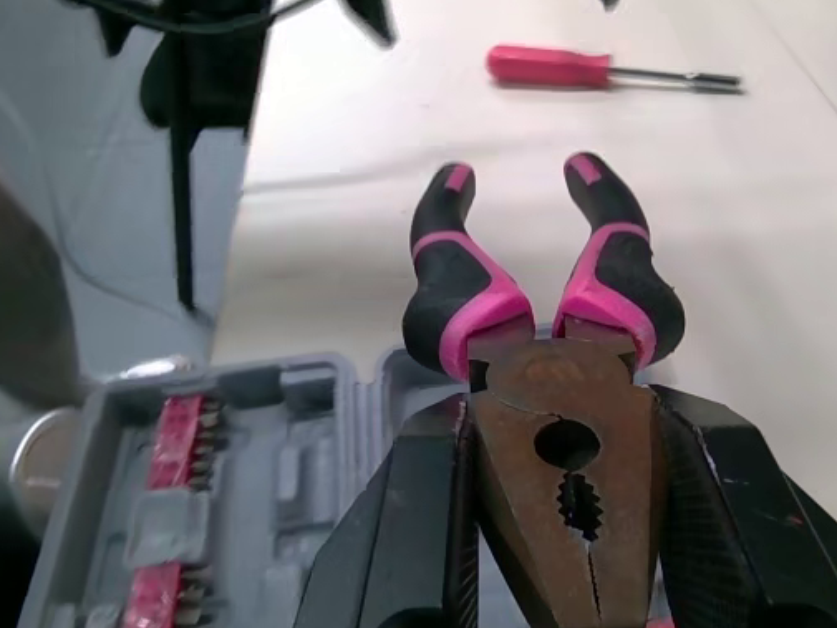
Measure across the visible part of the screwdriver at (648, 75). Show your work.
True size ≈ 17.6 cm
Edge pixels: (487, 62), (740, 83)
Size in pixels = √((740 − 487)² + (83 − 62)²) = 254 px
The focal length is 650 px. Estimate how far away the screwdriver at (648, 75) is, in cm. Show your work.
Depth = focal length × true size ÷ size in pixels = 650 × 17.6 ÷ 254 = 45.0 cm
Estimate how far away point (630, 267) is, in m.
0.12
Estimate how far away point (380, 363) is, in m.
0.29
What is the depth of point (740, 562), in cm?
6.3
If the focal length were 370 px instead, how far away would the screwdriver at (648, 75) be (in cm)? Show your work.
Depth = focal length × true size ÷ size in pixels = 370 × 17.6 ÷ 254 = 25.6 cm
